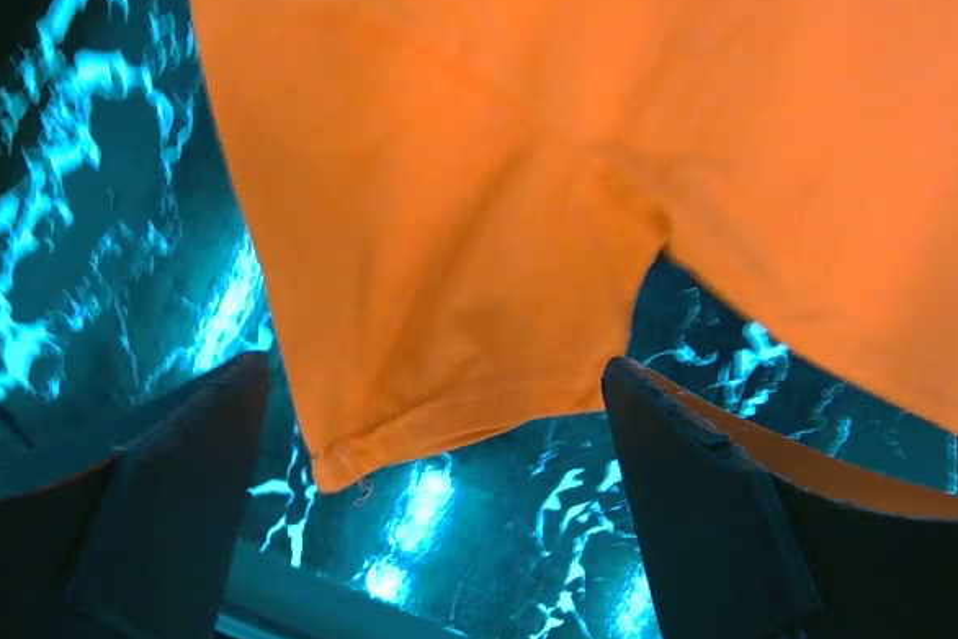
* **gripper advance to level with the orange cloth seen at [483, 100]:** 143 mm
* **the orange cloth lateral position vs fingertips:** 17 mm right
